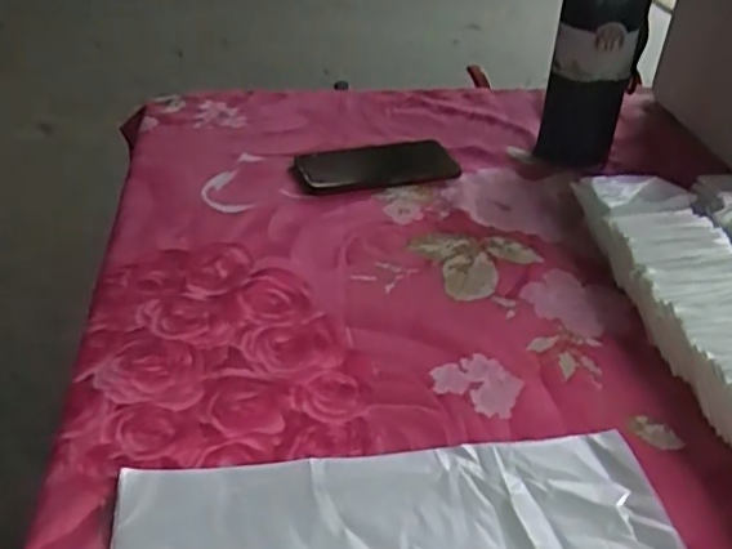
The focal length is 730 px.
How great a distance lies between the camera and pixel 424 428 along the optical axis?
0.470m

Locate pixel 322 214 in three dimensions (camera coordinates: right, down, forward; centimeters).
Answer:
(-4.0, -5.5, 66.7)

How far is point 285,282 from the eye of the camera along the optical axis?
59.2cm

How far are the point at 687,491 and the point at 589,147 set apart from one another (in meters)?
0.381

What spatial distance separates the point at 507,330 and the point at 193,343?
233mm

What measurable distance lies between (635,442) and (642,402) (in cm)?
3.5

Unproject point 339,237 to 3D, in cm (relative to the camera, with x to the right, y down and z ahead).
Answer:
(-2.3, -3.2, 63.1)

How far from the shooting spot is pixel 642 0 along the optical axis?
66.7cm

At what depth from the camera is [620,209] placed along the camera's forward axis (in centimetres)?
62.1

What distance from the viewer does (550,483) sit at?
1.432 feet

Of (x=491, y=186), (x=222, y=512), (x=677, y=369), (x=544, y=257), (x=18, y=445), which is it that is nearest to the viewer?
(x=222, y=512)

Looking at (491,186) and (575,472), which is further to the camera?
(491,186)

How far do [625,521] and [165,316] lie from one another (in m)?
0.346

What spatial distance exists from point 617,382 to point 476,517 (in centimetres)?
16.3

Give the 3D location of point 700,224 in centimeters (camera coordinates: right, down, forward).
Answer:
(27.6, -4.1, 60.2)

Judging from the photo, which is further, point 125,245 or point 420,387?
point 125,245

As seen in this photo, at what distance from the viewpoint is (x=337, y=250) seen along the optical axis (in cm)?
61.8

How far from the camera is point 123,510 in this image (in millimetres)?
406

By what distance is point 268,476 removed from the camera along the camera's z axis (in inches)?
16.99

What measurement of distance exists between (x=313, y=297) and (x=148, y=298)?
0.129 meters

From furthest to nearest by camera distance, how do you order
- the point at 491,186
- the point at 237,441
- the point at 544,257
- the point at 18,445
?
the point at 18,445 > the point at 491,186 > the point at 544,257 > the point at 237,441

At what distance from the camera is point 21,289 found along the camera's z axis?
168.1 cm
